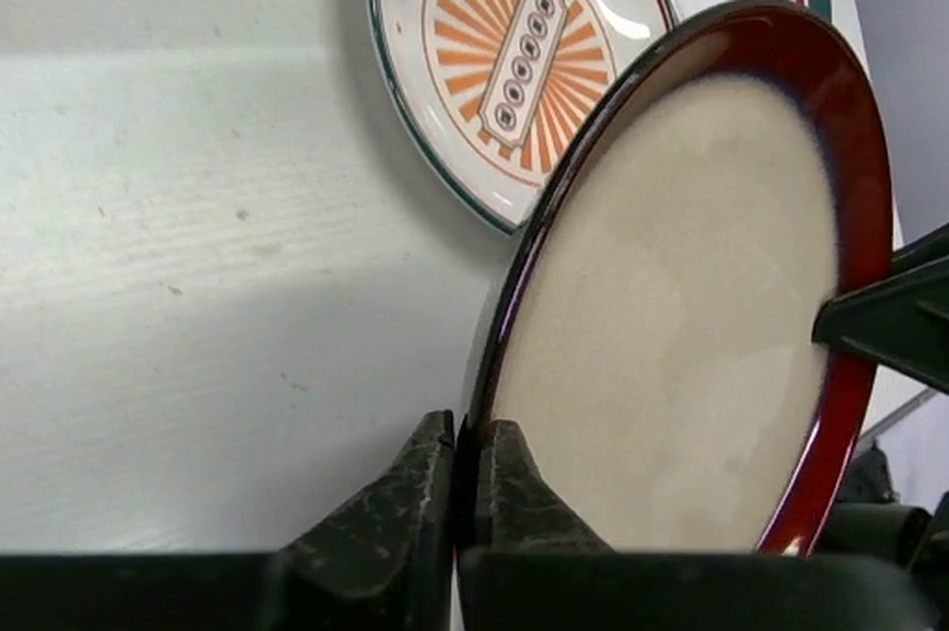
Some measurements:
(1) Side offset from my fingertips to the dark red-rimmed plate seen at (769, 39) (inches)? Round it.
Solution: 3 right
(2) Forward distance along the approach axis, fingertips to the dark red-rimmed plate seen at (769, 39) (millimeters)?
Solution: 93
